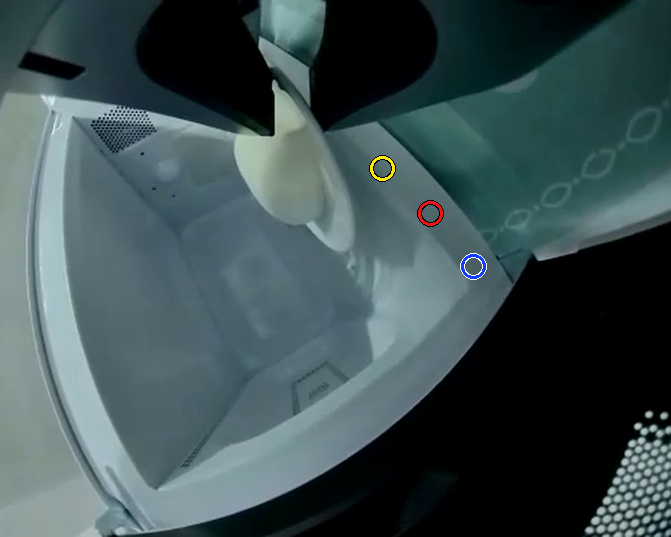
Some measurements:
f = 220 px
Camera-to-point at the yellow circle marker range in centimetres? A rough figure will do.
12 cm
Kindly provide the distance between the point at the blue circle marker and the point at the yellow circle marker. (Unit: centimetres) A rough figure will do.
8 cm
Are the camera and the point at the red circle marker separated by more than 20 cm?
No
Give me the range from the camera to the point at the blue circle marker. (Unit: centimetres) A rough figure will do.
11 cm
